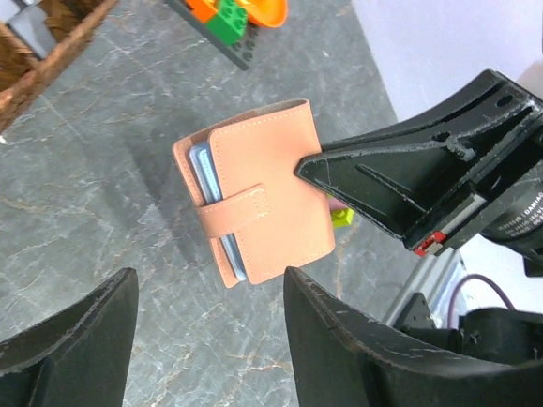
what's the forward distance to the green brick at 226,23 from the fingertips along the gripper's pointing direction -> 29.0 cm
